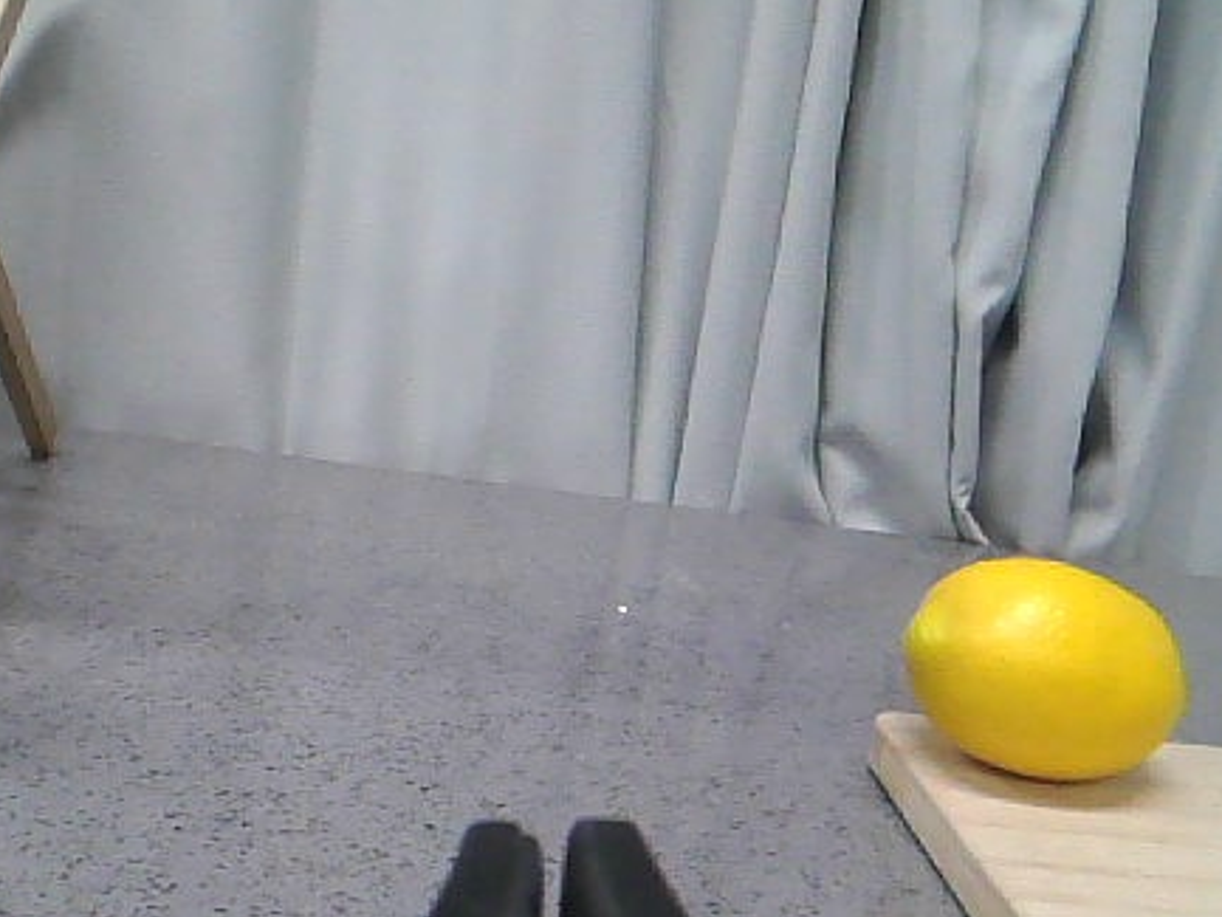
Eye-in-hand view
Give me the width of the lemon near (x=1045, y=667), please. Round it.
8 centimetres
